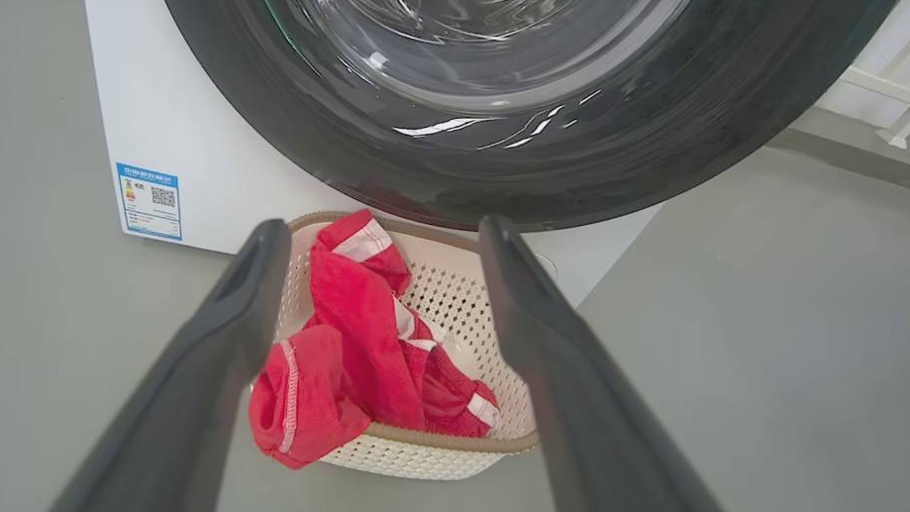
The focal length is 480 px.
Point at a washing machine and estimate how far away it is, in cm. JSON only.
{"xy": [455, 14], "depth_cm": 42.9}
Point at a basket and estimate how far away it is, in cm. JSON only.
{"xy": [398, 453], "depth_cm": 40.6}
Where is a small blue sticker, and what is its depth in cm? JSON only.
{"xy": [148, 187], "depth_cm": 56.0}
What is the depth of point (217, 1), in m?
0.382
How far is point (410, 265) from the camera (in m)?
0.590
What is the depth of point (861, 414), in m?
0.701
